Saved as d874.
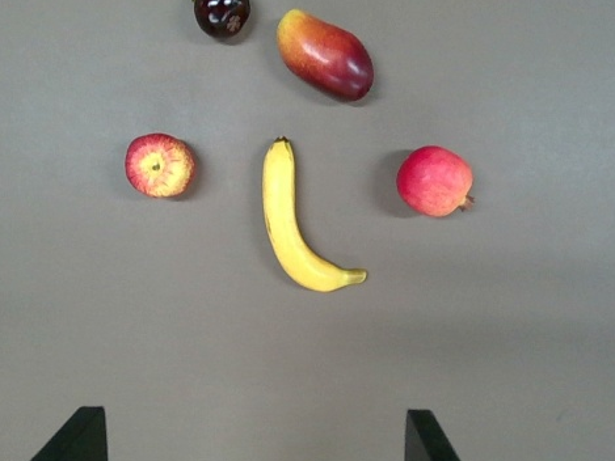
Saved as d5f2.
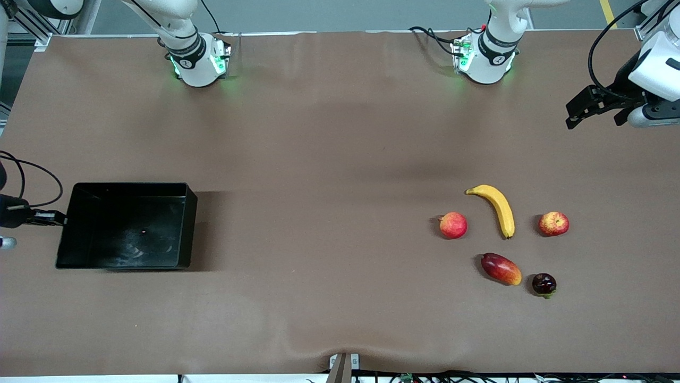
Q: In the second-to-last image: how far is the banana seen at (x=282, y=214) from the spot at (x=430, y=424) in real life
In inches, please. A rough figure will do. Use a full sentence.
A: The distance of the spot at (x=430, y=424) from the banana seen at (x=282, y=214) is about 17 inches.
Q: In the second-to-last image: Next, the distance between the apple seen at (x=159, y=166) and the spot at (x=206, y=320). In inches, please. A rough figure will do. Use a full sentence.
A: The Euclidean distance from the apple seen at (x=159, y=166) to the spot at (x=206, y=320) measures 8 inches.
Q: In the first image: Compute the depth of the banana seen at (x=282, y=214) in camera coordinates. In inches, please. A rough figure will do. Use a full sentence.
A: The banana seen at (x=282, y=214) sits 22 inches from the camera.
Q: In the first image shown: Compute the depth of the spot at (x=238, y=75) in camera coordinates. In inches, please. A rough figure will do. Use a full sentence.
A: From where the picture was taken, the spot at (x=238, y=75) is about 23 inches away.
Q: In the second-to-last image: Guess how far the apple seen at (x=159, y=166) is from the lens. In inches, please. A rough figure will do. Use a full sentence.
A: Judging by eye, the apple seen at (x=159, y=166) is 21 inches from the camera.
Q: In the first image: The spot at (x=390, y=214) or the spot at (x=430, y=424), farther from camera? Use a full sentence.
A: Between the spot at (x=390, y=214) and the spot at (x=430, y=424), the greater distance from the camera belongs to the spot at (x=390, y=214).
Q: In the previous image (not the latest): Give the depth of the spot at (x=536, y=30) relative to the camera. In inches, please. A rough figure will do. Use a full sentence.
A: The spot at (x=536, y=30) is at a depth of 23 inches.
